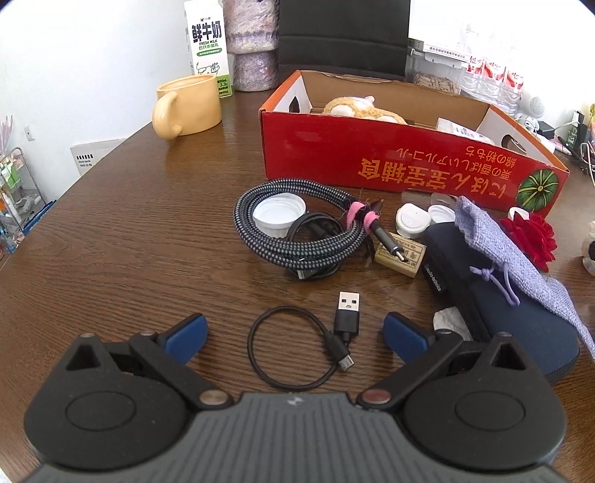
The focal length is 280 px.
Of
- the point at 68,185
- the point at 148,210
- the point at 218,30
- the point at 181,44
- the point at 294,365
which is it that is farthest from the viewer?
the point at 68,185

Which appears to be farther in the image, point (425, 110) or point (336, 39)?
point (336, 39)

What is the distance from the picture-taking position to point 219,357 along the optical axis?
0.464 ft

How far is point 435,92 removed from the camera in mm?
345

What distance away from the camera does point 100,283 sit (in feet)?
0.573

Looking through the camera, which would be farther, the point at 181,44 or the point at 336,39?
the point at 181,44

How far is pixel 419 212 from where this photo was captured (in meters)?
0.206

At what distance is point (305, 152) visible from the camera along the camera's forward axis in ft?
0.758

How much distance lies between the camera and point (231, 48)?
0.450 meters

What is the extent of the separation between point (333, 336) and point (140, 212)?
0.686 ft

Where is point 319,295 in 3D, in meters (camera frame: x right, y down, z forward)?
(0.015, 0.029, 0.170)

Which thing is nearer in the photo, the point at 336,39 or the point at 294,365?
the point at 294,365

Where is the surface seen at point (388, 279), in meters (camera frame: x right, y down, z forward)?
(0.061, 0.021, 0.178)

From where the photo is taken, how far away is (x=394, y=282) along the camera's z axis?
6.93 inches

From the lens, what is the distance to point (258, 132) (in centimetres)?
35.2

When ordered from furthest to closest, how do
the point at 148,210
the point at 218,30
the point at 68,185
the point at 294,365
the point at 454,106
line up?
1. the point at 68,185
2. the point at 218,30
3. the point at 454,106
4. the point at 148,210
5. the point at 294,365

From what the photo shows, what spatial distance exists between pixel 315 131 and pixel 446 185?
130 millimetres

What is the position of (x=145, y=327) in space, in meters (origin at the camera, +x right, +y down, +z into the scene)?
(-0.095, 0.050, 0.152)

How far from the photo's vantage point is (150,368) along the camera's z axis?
0.070 metres

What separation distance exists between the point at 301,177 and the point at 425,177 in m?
0.116

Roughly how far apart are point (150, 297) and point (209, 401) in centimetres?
13.5

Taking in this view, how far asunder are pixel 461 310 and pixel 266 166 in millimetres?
200

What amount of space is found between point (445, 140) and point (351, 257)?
0.129m
